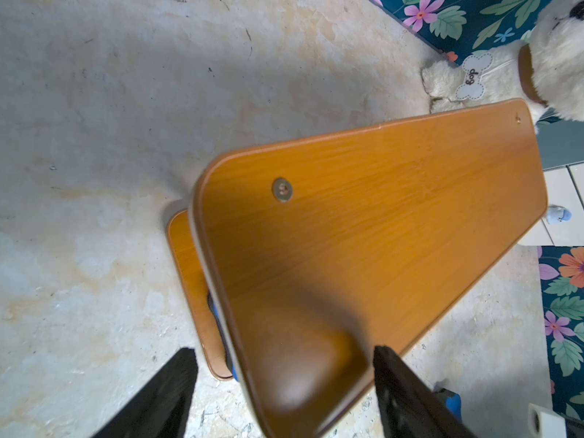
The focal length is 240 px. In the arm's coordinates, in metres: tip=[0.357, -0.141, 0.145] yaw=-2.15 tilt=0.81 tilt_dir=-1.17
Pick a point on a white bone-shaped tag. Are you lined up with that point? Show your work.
White bone-shaped tag: pixel (472, 90)
Where the gripper would land if it went straight down: (289, 358)
Error right in the picture ≈ 0.337 m
Error up in the picture ≈ 0.265 m
Picture right, in the arm's axes = (cos(yaw), sin(yaw)) = (cos(-2.15), sin(-2.15)) = (-0.547, -0.837)
Picture up, in the arm's axes = (-sin(yaw), cos(yaw)) = (0.837, -0.547)
Move = error right × picture right + error up × picture up = 0.337 × (-0.547, -0.837) + 0.265 × (0.837, -0.547) = (0.037, -0.427) m
New position = tip + move = (0.357, -0.141) + (0.037, -0.427) = (0.394, -0.568) m
Length of the move = √(0.037² + (-0.427)²) = 0.429 m
Lined up (within 0.02 m)? 0.429 ≥ 0.02, so no
